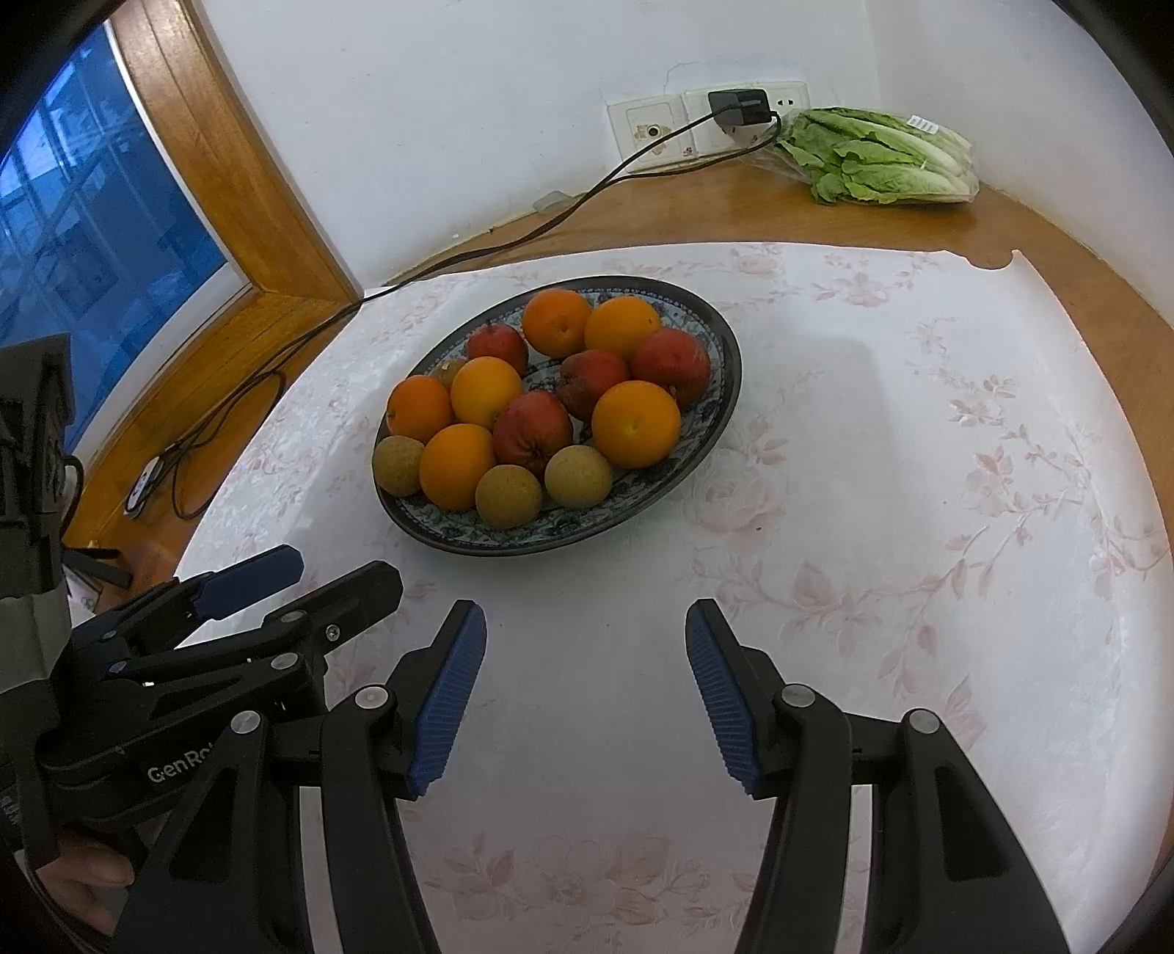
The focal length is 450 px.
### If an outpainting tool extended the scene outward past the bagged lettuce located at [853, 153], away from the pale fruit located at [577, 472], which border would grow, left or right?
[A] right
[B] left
[A]

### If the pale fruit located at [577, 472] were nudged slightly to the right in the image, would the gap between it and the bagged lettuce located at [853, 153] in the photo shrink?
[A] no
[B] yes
[B]

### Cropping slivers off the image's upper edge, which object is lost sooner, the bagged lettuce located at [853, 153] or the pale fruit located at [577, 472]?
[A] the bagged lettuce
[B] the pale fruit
[A]

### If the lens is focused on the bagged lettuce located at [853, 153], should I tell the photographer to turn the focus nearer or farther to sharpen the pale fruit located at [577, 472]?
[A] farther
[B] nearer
[B]

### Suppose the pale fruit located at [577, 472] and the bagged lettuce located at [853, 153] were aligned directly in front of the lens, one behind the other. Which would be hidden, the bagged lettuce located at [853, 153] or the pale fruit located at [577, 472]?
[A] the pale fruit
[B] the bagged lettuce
[B]

